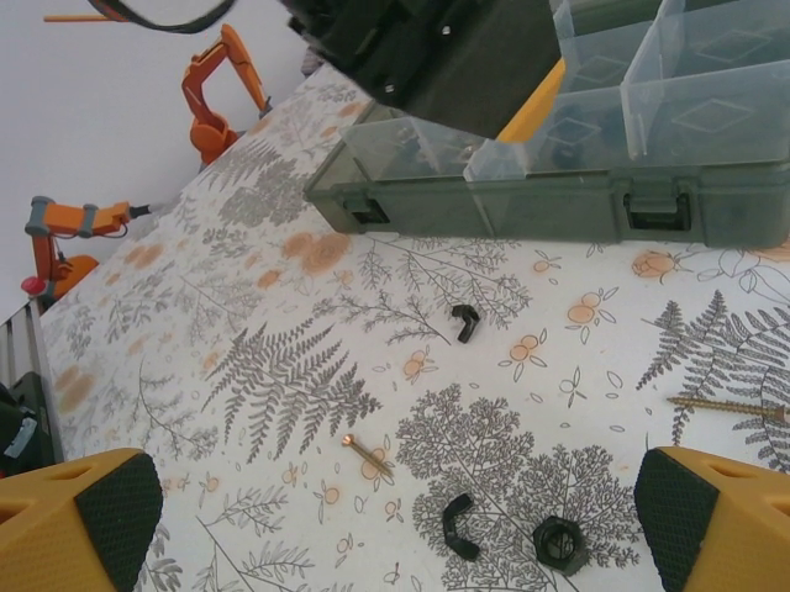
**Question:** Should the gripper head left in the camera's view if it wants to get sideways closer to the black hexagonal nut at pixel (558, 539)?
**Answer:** no

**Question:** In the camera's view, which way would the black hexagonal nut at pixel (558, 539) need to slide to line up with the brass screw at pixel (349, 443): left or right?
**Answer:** left

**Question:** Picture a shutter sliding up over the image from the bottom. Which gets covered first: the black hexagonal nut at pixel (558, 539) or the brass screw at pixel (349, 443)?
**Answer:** the black hexagonal nut

